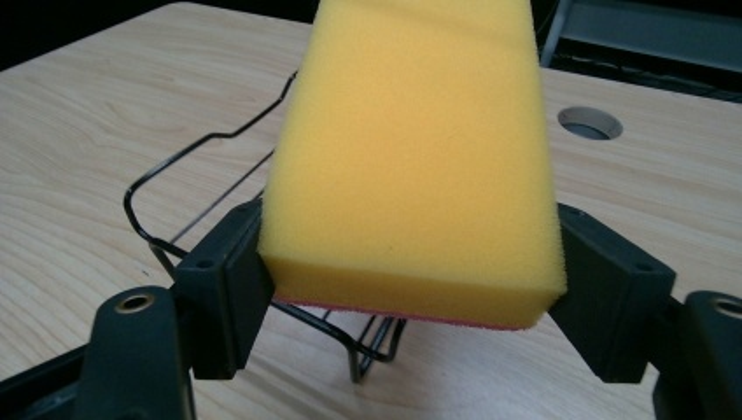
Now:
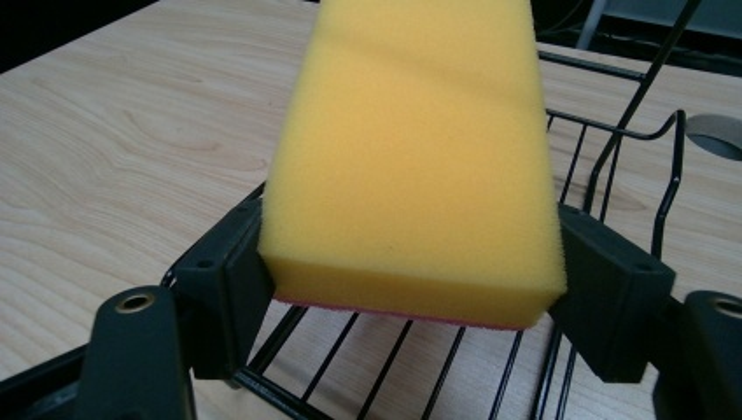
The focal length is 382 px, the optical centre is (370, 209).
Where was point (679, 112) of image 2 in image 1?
hidden
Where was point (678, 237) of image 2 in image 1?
hidden
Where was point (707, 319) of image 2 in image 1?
on the gripper
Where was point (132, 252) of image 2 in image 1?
[108, 204]
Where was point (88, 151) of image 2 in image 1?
[74, 132]
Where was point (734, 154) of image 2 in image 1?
[596, 137]
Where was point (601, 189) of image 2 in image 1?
hidden
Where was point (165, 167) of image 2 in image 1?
[139, 144]
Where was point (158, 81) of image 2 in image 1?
[137, 79]
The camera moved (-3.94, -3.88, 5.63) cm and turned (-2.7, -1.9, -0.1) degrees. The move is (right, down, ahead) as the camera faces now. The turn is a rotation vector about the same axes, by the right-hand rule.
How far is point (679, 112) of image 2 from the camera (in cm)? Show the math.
In image 1: hidden, so can't triangulate
Depth ≈ 17.3 cm
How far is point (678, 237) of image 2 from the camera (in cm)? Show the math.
In image 1: hidden, so can't triangulate
Depth ≈ 19.4 cm
